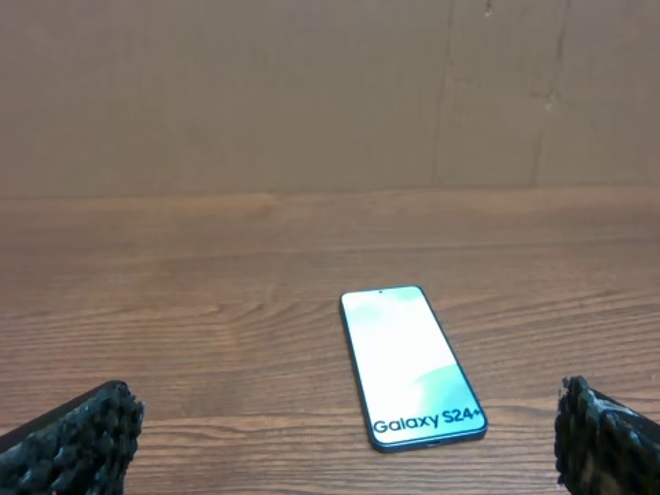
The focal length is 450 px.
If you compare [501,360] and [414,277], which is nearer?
[501,360]

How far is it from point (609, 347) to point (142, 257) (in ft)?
1.459

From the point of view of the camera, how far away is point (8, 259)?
483 millimetres

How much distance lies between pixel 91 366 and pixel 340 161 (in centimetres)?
38.5

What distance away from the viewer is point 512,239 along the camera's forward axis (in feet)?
1.612

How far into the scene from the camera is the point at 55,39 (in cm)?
52.5

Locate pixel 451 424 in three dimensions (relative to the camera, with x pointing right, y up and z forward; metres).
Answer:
(0.076, -0.111, 0.275)

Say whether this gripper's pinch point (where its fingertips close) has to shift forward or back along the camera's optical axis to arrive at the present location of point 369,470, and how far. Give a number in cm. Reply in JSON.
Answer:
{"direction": "forward", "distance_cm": 16.5}

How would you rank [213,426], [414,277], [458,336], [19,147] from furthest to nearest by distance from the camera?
[19,147] → [414,277] → [458,336] → [213,426]

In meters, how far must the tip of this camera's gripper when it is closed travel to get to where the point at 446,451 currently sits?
0.207

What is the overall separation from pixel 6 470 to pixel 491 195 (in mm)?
600

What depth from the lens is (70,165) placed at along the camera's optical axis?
60.0 centimetres

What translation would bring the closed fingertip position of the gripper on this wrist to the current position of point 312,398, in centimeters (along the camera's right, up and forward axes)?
(-1.6, -7.0, 21.3)

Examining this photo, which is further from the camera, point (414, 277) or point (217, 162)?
point (217, 162)

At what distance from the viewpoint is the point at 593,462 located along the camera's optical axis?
8.2 cm

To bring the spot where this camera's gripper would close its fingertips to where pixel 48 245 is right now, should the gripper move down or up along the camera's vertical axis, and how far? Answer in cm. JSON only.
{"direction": "up", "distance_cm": 3.6}

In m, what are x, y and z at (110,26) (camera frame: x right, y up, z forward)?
(-0.250, 0.252, 0.520)

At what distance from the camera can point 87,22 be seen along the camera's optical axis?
1.698 ft

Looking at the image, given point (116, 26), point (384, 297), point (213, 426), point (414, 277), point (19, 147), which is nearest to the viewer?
point (213, 426)

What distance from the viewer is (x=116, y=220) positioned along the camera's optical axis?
0.558 metres

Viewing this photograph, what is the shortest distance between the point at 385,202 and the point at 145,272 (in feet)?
0.983

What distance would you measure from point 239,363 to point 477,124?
0.440 meters

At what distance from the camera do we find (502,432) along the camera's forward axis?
27.8 centimetres

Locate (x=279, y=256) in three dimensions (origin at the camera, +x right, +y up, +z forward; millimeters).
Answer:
(-52, -9, 472)

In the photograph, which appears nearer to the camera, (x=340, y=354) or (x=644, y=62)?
(x=340, y=354)

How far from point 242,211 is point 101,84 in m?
0.225

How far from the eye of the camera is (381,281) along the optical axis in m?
0.429
